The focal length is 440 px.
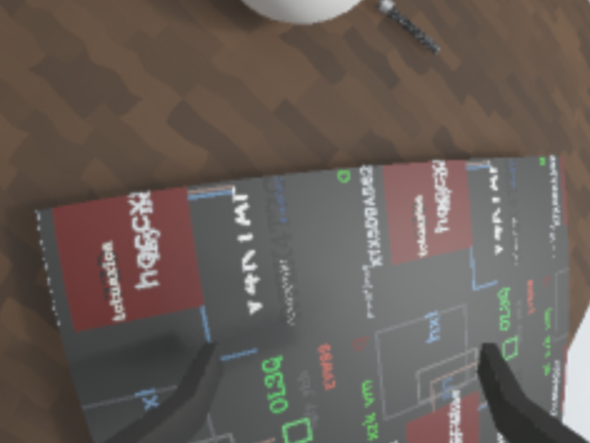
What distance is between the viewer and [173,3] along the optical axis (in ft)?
0.489

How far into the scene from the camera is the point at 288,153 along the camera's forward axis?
0.168 metres

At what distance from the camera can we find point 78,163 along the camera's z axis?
14.0 centimetres

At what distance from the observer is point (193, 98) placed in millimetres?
154

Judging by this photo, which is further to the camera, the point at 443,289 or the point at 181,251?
the point at 443,289

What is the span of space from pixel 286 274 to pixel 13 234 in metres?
0.096

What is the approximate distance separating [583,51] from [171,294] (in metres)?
0.291

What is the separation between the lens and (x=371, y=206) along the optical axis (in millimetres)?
159

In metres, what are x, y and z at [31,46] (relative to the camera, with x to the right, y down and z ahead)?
(-0.095, -0.062, 0.131)

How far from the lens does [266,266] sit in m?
0.145

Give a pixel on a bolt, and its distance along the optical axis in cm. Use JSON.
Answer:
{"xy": [403, 23], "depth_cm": 18.0}

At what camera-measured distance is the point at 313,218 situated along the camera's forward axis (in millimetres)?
151

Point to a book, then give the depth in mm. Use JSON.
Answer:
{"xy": [313, 344], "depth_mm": 152}

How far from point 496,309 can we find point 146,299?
149mm

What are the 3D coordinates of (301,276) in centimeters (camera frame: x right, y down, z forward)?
(0.2, 1.9, 15.0)

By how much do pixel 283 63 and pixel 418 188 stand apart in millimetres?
72

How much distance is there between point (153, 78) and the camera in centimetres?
14.8
